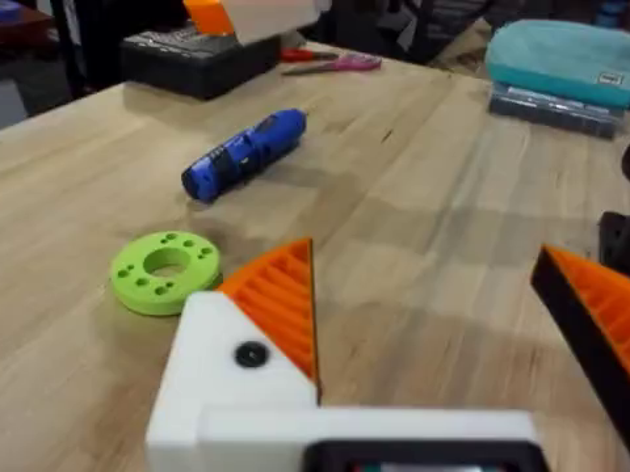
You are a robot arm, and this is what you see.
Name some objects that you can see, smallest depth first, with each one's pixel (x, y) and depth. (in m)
lime green plastic disc: [155, 274]; 0.412 m
black box: [185, 60]; 0.694 m
pink scissors: [349, 62]; 0.894 m

